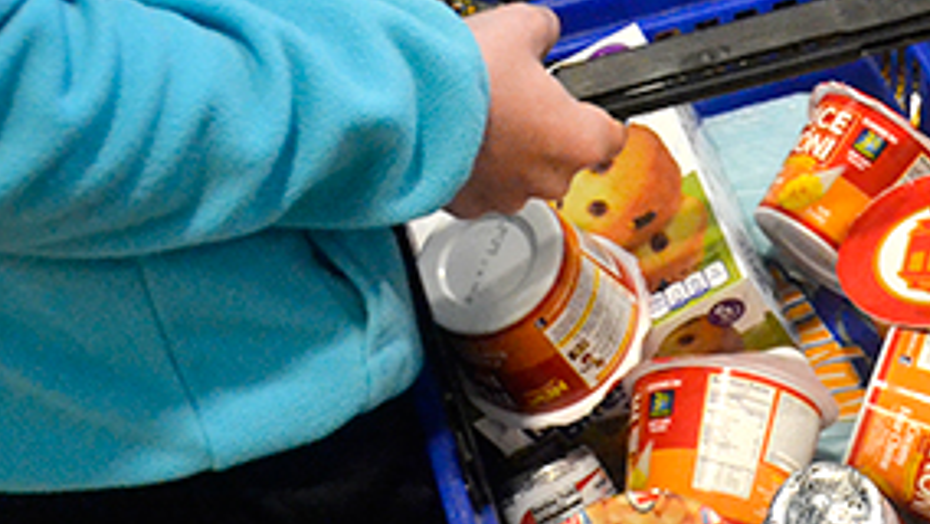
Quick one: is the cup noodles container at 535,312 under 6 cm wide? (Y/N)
N.
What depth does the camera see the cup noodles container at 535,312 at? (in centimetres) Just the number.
135.2
